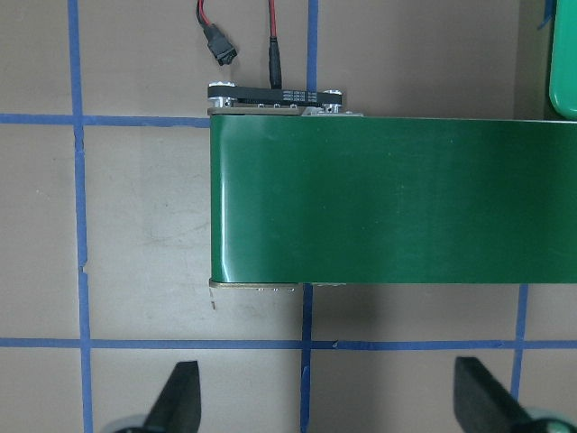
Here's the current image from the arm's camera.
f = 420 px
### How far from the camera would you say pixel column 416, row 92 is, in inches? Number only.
17.2

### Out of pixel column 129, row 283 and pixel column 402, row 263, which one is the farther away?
pixel column 129, row 283

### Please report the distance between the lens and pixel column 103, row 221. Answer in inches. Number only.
17.4

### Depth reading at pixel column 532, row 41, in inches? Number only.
17.1

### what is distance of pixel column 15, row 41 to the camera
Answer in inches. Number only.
16.4

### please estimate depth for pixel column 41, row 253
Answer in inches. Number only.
17.5

